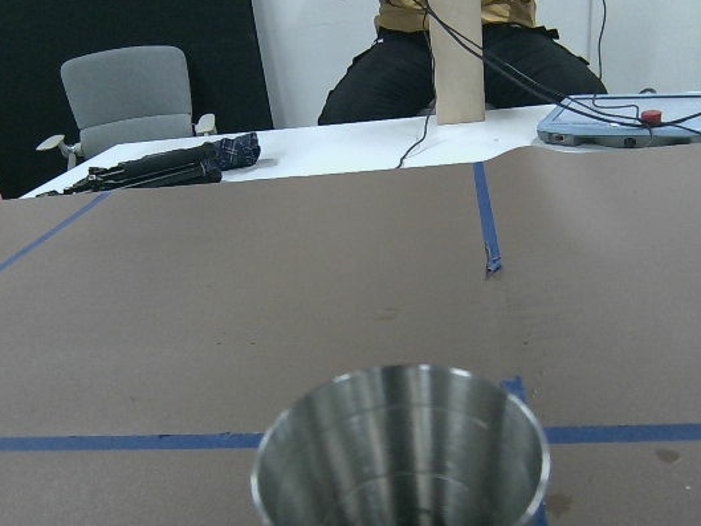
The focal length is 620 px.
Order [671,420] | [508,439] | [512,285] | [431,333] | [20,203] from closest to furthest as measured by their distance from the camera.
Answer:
1. [508,439]
2. [671,420]
3. [431,333]
4. [512,285]
5. [20,203]

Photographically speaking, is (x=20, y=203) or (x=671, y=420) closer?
(x=671, y=420)

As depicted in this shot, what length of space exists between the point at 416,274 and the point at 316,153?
29.90 inches

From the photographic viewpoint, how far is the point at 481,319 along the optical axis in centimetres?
35.3

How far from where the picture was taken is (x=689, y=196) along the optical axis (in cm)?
47.1

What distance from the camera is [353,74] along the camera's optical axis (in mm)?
1459

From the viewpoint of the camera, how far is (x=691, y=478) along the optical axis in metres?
0.229

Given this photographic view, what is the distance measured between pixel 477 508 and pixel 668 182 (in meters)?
0.470

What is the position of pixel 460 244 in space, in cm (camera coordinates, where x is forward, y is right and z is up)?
(45.0, 8.1, 1.4)

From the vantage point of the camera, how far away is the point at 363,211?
539 mm

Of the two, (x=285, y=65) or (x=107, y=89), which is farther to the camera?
(x=285, y=65)

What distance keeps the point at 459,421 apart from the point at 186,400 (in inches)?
9.18

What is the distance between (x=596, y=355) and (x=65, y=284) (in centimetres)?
38.6

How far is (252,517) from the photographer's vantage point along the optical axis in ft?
0.802

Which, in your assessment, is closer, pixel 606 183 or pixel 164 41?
pixel 606 183

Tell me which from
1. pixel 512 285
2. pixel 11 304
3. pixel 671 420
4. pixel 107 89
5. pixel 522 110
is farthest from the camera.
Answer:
pixel 107 89

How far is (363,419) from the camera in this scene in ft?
0.402

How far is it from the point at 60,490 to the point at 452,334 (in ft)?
0.676

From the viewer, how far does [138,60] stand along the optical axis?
225.3 centimetres

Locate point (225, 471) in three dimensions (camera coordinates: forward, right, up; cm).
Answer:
(27.0, -5.4, -9.1)

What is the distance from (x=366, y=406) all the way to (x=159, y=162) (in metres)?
0.947

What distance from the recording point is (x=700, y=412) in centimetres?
26.0

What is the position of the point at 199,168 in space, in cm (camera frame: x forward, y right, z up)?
(100.7, -24.3, 15.2)
